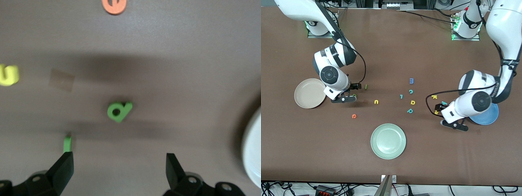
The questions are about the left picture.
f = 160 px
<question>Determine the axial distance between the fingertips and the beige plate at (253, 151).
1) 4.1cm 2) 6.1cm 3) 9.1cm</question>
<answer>2</answer>
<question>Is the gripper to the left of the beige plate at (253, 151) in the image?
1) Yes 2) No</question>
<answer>1</answer>
